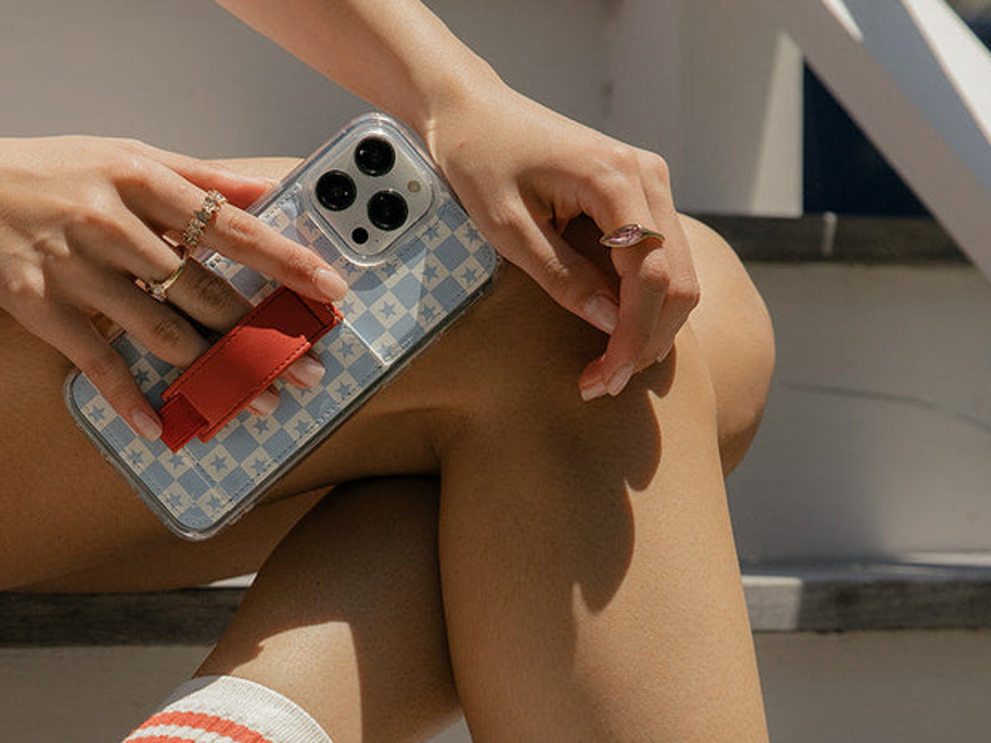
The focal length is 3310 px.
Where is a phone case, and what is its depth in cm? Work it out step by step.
Position in the image: (348, 351)
Opposite edges: (146, 500), (447, 186)
Size in pixels = sqrt((447 - 146)**2 + (500 - 186)**2) = 435 px
True size ~ 14.9 cm
Distance from the camera = focal length * true size / size in pixels = 3310 * 14.9 / 435 = 113.4 cm
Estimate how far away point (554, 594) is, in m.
1.136
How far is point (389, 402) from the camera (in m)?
1.155
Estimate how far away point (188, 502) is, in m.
1.139
